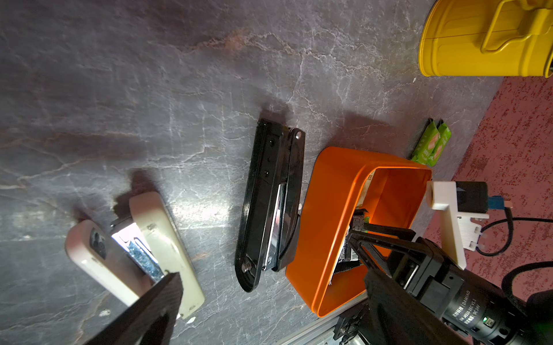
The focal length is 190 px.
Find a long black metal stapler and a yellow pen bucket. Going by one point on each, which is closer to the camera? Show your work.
Long black metal stapler: at (269, 224), depth ≈ 16.6 cm
Yellow pen bucket: at (482, 37), depth ≈ 20.6 cm
Comparison: 16.6 < 20.6
Closer: long black metal stapler
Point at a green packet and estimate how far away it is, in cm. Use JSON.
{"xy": [444, 131], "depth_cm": 37.3}
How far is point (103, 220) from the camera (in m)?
0.127
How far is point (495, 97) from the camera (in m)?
0.571
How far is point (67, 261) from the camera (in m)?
0.124
